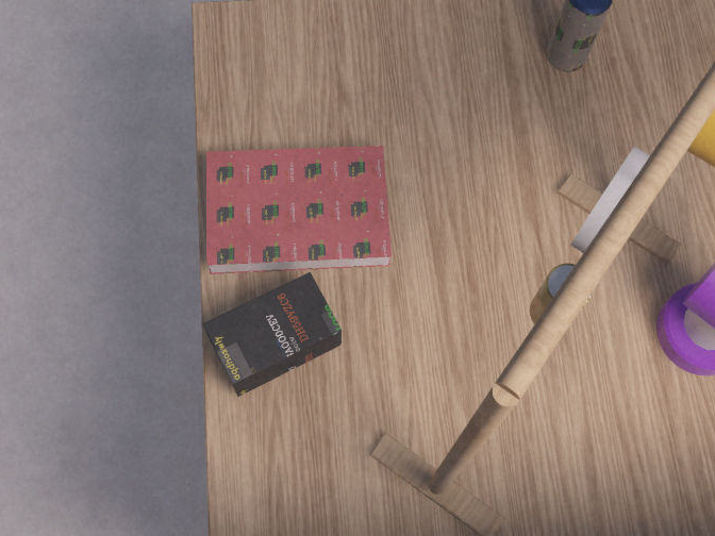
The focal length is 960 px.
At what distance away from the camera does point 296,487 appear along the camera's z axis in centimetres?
105.0

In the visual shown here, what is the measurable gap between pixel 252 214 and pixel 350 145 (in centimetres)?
16.1

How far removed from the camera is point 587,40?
3.850ft

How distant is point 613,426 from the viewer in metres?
1.081

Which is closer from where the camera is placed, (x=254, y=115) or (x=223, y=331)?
(x=223, y=331)

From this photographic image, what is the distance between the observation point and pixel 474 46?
4.107ft

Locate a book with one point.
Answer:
(297, 210)

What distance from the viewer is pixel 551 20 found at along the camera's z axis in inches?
49.95

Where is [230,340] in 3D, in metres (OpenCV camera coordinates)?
(-0.136, 0.078, 1.040)

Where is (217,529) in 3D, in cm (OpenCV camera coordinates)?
(-14.9, 27.9, 103.3)

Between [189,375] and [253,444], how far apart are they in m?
0.695

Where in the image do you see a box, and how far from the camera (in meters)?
(273,333), 1.044 meters

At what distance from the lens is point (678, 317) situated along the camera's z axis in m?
1.091

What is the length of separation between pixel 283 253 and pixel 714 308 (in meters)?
0.477

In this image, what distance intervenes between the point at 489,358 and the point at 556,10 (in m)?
0.494

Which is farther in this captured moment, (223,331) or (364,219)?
(364,219)

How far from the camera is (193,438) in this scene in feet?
5.567

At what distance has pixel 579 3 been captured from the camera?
1119mm

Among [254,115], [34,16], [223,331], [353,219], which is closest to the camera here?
[223,331]
